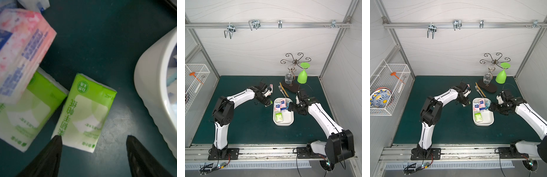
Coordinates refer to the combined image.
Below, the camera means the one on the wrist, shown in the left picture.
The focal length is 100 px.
Input: Teleop question: on the wrist feed, do I drive up or down to aim at the light green pack located at 86,113?
Options: down | up
Output: up
Input: In the gripper's own frame, what is the left/right and up/down move toward the storage box located at 152,94?
Options: right 5.1 cm / up 4.2 cm | left 5.1 cm / up 4.2 cm | right 5.1 cm / down 4.2 cm | left 5.1 cm / down 4.2 cm
Output: right 5.1 cm / up 4.2 cm
Input: remaining end effector advance to the light green pack located at 86,113?
Options: 1.3 cm | 2.4 cm
Output: 2.4 cm
Input: Still short of the storage box located at 152,94 after the jaws advance 3.2 cm straight ahead?
Options: No | Yes
Output: No
Input: how much do we shift the wrist sideways to center the fingers on the light green pack located at 86,113
(in centimetres)
Output: left 1.0 cm
